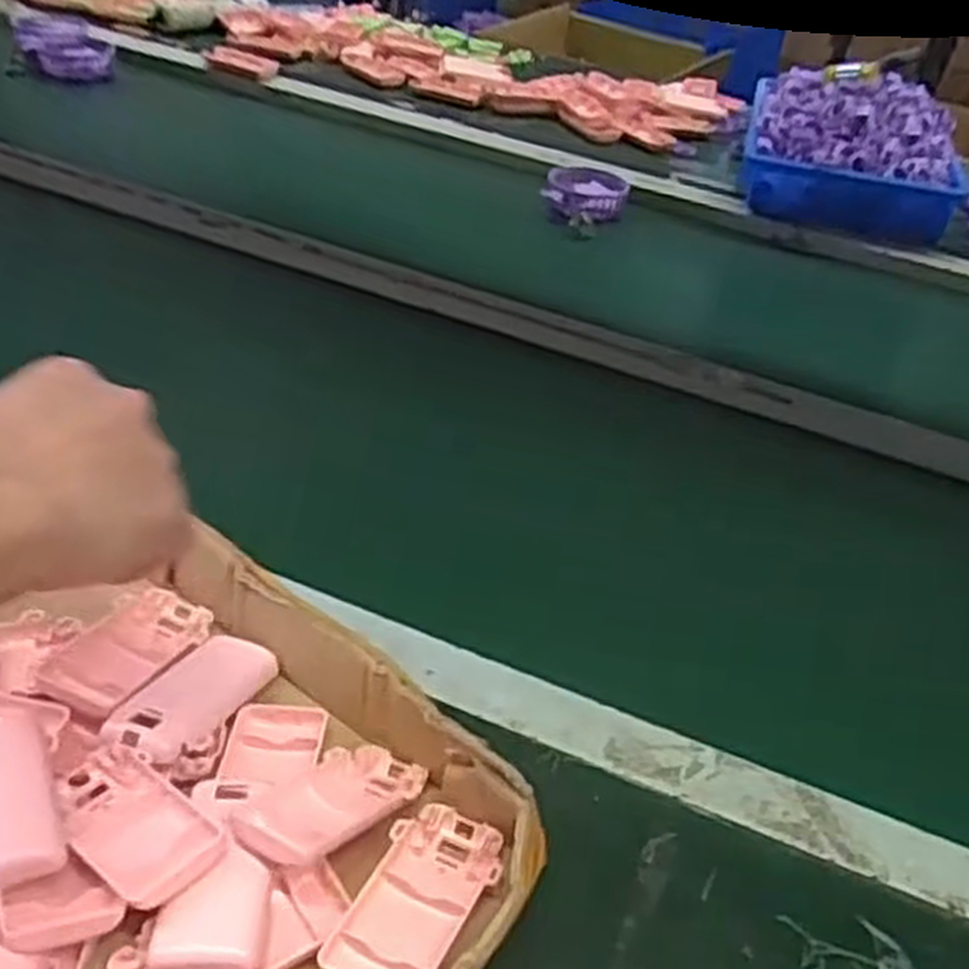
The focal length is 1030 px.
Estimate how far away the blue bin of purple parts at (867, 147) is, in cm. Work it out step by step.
Edges: (737, 177), (965, 177)
True size ~ 26.9 cm
Apparent size = 965 - 737 = 228 px
Distance from the camera = focal length * true size / apparent size = 1030 * 26.9 / 228 = 121.5 cm
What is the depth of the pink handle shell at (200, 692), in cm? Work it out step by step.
Edges: (129, 750), (264, 647)
True size ~ 8.5 cm
Apparent size = sqrt((264 - 129)**2 + (750 - 647)**2) = 170 px
Distance from the camera = focal length * true size / apparent size = 1030 * 8.5 / 170 = 51.5 cm
